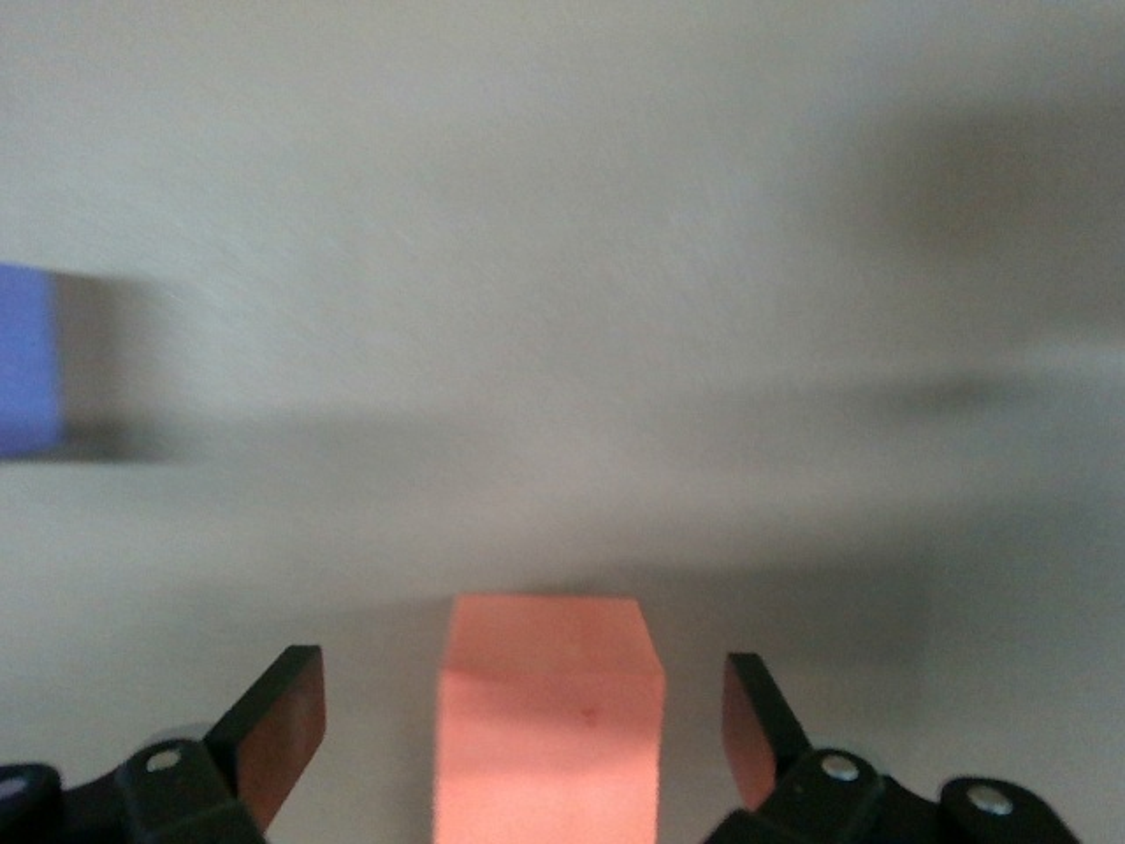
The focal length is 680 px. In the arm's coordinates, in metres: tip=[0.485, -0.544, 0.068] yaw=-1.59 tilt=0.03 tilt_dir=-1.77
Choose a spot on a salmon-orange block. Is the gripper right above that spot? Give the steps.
Salmon-orange block: at (547, 721)
Going straight down, the gripper lands at: (527, 652)
Gap right in the image ≈ 0.004 m
Gap up in the image ≈ -0.016 m
Image right, in the arm's axes = (cos(yaw), sin(yaw)) = (cos(-1.59), sin(-1.59)) = (-0.019, -1.000)
Image up, in the arm's axes = (-sin(yaw), cos(yaw)) = (1.000, -0.019)
Move = gap right · image right + gap up · image up = 0.004 · (-0.019, -1.000) + (-0.016) · (1.000, -0.019) = (-0.016, -0.004) m
Target = tip + move = (0.485, -0.544) + (-0.016, -0.004) = (0.469, -0.548) m
Distance to move = √((-0.016)² + (-0.004)²) = 0.016 m
Lined up (within 0.02 m)? 0.016 < 0.02, so yes
